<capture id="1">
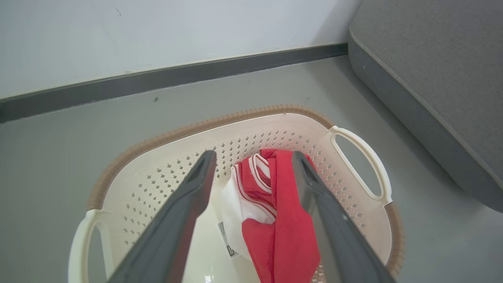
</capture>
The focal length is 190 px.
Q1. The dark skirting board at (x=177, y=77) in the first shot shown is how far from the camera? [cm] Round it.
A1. 42

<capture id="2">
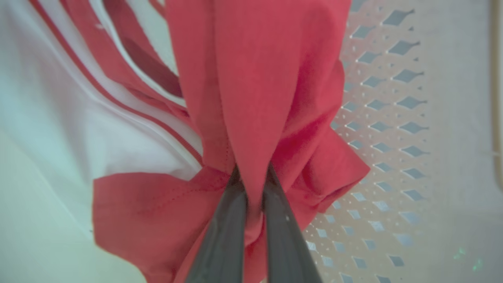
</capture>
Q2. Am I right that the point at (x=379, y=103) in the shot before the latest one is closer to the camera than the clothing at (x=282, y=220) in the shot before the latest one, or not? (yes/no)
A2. no

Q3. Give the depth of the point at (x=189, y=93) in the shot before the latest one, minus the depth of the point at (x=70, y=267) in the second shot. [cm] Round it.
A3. 32

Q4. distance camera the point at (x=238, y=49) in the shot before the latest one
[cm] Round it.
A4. 44

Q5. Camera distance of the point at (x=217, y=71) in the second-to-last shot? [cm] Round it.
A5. 46

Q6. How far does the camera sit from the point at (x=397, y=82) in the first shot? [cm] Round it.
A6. 40

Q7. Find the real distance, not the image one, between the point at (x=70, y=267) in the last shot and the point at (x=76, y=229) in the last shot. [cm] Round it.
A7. 3

